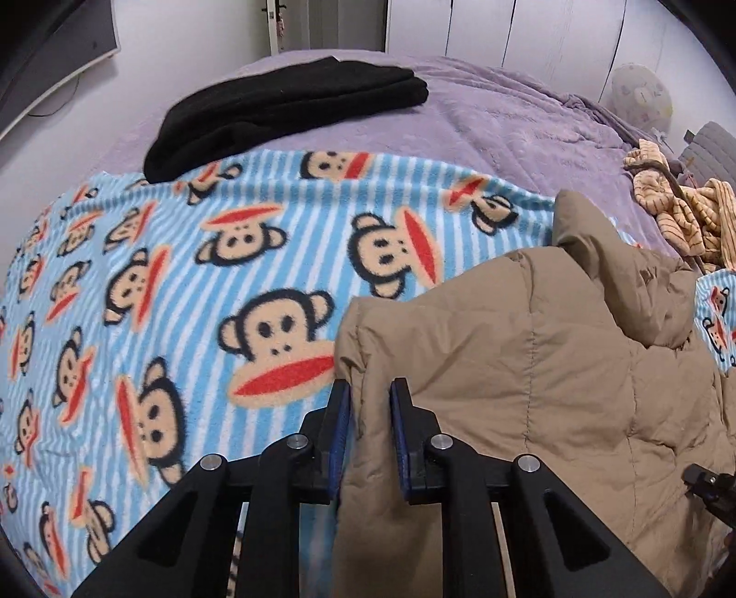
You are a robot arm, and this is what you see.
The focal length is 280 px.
From where the picture was taken, the surface at <506, 243> is about 22.3 cm away.
In this image, the depth of the surface at <362, 232> is roughly 22.2 cm.
The surface at <330, 210> and the surface at <362, 232> sit about 3.8 cm from each other.
The segment joining the surface at <388, 481> and the surface at <506, 243> has a length of 21.0 cm.
Depth comparison of the surface at <579, 502> and the surface at <261, 243>: the farther is the surface at <261, 243>.
The surface at <363, 497> sits 9.7 cm from the camera.
